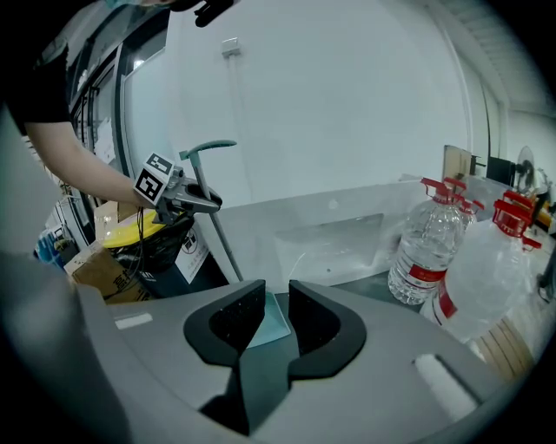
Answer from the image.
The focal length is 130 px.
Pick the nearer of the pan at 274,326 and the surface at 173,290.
the surface at 173,290
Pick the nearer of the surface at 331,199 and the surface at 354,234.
the surface at 331,199
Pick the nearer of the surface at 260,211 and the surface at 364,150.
the surface at 260,211
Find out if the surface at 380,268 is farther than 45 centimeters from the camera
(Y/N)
Y
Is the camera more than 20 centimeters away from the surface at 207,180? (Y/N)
Y
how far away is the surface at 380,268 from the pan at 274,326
about 60.6 centimeters
